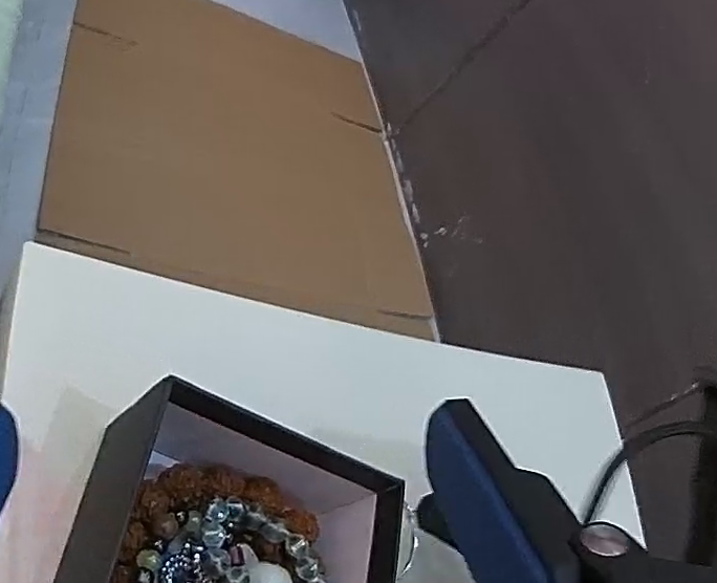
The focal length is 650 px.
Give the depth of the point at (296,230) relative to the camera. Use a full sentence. In camera coordinates, the point at (296,230) has a depth of 1.029m.
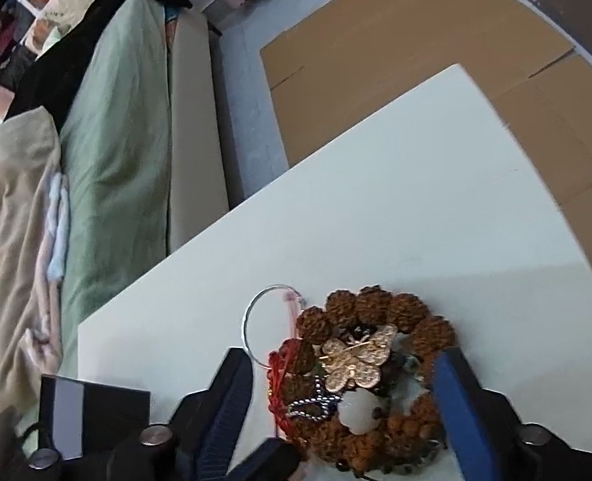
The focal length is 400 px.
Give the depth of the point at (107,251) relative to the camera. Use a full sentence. In camera coordinates, the point at (107,251) has a depth of 0.511m.
